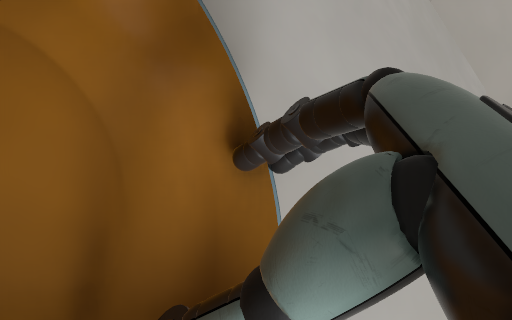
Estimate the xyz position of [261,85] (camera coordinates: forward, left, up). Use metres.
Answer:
(0.263, -0.003, 0.045)

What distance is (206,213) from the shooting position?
0.18 metres

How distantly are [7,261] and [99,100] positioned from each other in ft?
0.24

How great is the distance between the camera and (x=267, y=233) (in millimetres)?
175

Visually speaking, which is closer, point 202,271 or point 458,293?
point 458,293

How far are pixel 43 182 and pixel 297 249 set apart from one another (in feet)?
0.31

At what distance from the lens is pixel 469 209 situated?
6.4cm

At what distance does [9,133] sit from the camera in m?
0.13

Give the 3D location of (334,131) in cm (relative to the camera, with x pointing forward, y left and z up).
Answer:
(13.8, -2.5, 0.9)

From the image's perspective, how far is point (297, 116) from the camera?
14.7 centimetres

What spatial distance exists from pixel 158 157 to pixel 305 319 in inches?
4.48

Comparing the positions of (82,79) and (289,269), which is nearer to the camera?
(289,269)

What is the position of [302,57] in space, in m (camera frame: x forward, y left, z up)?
(0.306, -0.033, 0.072)

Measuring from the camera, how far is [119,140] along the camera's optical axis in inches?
6.83

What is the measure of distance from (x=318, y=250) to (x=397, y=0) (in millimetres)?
477

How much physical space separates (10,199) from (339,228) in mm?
99

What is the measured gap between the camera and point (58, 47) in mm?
160

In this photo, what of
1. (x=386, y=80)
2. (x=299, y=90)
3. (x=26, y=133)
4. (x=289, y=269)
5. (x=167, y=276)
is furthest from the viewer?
(x=299, y=90)

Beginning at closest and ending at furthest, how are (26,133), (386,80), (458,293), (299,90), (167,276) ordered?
(458,293)
(386,80)
(26,133)
(167,276)
(299,90)

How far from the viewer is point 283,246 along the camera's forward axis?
0.09m

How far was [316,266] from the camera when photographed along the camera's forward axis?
8.1 centimetres

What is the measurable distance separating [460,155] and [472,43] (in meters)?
1.00
